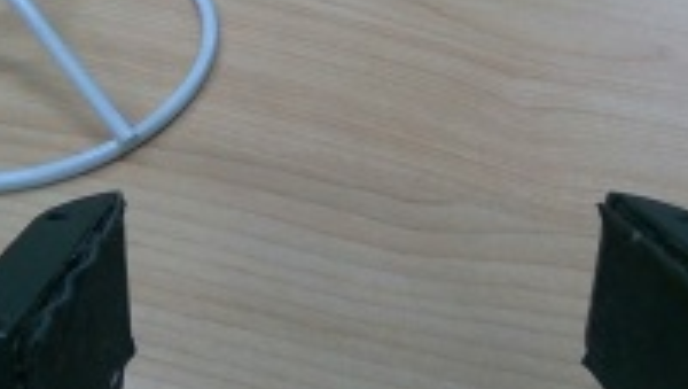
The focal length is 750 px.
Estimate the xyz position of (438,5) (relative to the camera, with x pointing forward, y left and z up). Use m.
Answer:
(0.283, -0.035, 0.071)

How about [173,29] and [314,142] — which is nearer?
[314,142]

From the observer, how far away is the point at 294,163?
226mm

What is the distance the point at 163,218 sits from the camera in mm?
209

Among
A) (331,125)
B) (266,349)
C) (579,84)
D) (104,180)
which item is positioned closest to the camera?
(266,349)

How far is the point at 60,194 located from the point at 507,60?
15.6 cm

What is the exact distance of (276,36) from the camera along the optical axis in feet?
0.867

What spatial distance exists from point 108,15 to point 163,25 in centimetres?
2.1

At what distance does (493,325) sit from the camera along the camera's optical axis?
0.197m

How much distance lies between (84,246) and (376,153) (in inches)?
6.09

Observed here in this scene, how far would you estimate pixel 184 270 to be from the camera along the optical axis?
199mm

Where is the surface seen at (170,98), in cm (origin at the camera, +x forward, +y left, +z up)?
(23.3, 5.5, 3.0)

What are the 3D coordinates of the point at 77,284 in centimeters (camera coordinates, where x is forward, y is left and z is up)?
(7.8, 2.9, -1.0)

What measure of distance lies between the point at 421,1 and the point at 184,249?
13.9 cm

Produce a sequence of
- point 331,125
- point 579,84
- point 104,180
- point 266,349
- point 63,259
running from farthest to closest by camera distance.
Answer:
point 579,84, point 331,125, point 104,180, point 266,349, point 63,259

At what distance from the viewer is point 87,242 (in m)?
0.084

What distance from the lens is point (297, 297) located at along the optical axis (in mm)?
197

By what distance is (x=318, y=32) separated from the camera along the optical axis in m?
0.267

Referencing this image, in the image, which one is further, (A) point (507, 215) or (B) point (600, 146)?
(B) point (600, 146)

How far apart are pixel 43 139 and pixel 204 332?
0.086 m

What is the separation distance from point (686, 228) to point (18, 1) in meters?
0.206

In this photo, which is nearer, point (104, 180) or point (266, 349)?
point (266, 349)

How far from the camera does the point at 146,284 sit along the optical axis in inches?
7.69
